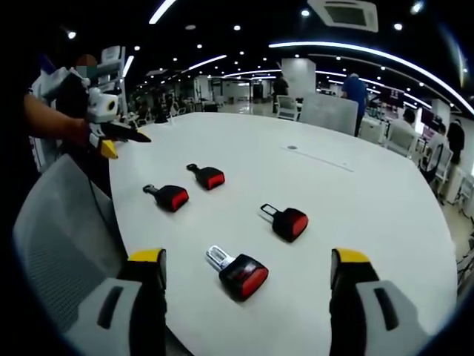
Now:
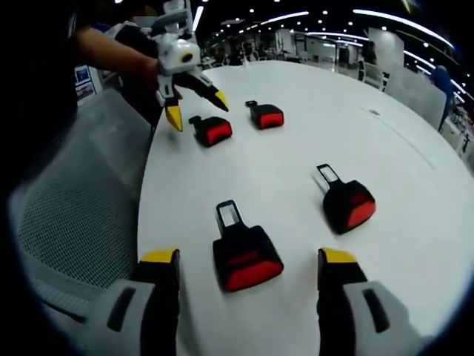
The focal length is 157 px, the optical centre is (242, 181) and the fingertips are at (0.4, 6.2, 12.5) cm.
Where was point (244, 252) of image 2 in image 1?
[243, 269]
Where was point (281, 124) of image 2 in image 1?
[223, 181]
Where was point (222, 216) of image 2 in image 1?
[213, 258]
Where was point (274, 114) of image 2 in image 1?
[217, 176]
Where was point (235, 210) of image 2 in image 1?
[220, 251]
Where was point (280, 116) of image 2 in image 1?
[221, 176]
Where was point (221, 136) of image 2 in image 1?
[181, 201]
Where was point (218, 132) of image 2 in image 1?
[179, 199]
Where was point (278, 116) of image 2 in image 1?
[220, 176]
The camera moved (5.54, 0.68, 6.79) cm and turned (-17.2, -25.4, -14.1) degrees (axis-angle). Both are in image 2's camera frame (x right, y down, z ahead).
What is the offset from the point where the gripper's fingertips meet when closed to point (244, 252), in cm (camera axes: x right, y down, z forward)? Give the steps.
Match in image 1: (243, 269)
Lens distortion: too large to triangulate
Estimated depth ≈ 10.7 cm
Right of the camera ≈ 0.1 cm
Down from the camera ≈ 5.2 cm
From the fingertips = (right, down, depth) − fingertips = (0.1, 5.2, 10.7) − (0.4, 6.2, 12.5) = (-0.3, -1.0, -1.8) cm
Is that point where the fingertips would close? yes
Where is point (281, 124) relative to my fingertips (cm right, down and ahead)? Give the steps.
Match in image 1: (223, 181)
Lens distortion: too large to triangulate
Estimated depth ≈ 26.5 cm
Right of the camera ≈ 7.0 cm
Down from the camera ≈ -10.4 cm
From the fingertips = (right, down, depth) − fingertips = (7.0, -10.4, 26.5) − (0.4, 6.2, 12.5) = (6.6, -16.6, 14.0) cm
Is that point where the fingertips would close? no
